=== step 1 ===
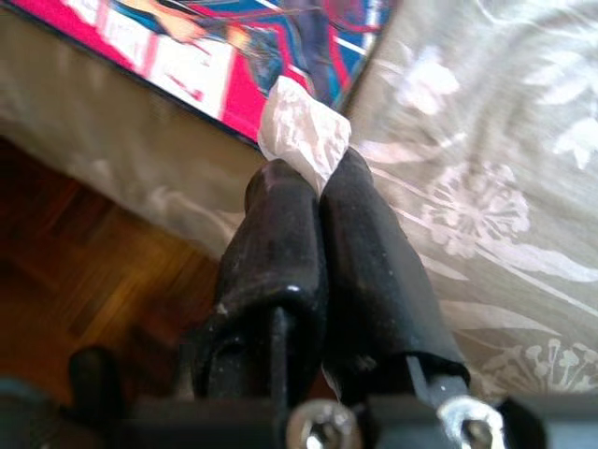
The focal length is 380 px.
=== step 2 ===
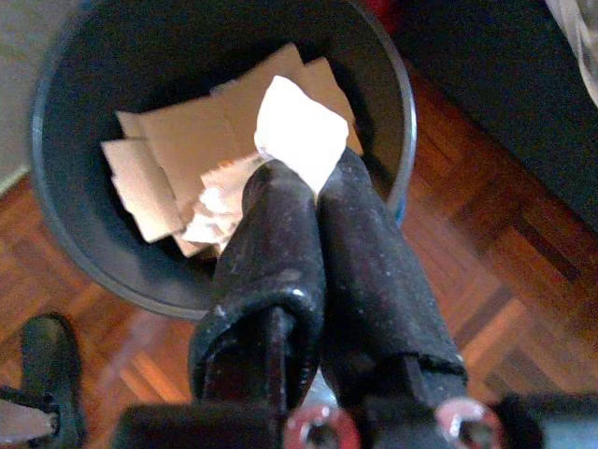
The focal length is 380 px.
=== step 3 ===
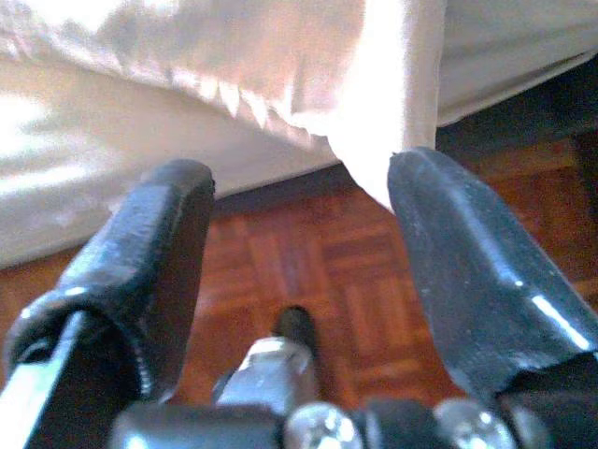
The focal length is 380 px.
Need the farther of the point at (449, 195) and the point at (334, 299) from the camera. The point at (334, 299).
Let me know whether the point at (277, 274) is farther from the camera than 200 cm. No.
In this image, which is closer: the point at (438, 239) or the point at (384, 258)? The point at (438, 239).
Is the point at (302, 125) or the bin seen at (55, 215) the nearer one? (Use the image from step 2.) The point at (302, 125).
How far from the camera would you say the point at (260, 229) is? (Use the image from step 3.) 70.5 cm.
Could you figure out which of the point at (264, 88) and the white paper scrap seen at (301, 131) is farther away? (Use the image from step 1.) The point at (264, 88).
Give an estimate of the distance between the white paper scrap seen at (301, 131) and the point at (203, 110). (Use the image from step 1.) 13.2 cm.
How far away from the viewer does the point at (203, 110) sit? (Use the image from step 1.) 19.8 cm.
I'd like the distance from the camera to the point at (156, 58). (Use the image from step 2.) 36.9 cm.
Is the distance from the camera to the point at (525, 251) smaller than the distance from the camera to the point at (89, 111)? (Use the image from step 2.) No.
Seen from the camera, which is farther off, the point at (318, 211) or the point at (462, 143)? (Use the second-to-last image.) The point at (462, 143).
